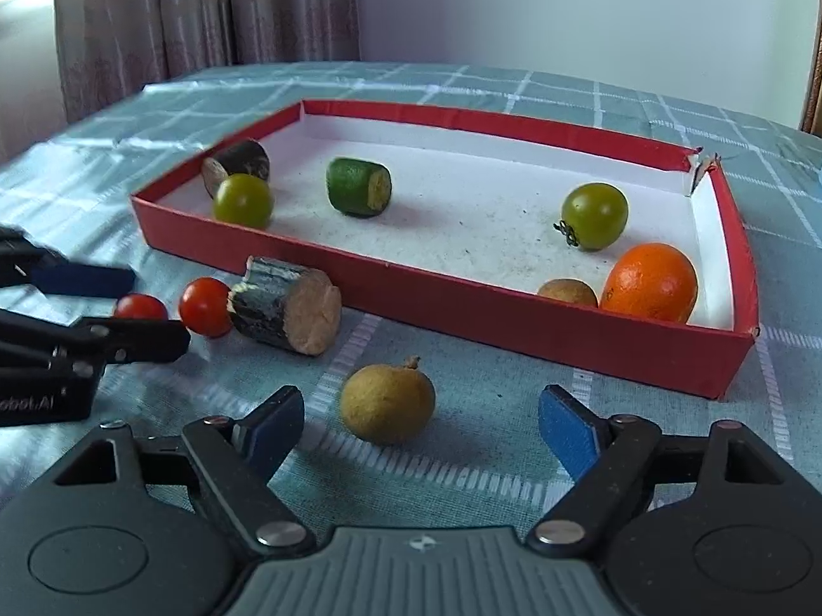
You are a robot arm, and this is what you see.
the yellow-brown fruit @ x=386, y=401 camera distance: 0.14 m
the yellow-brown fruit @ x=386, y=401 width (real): 0.03 m
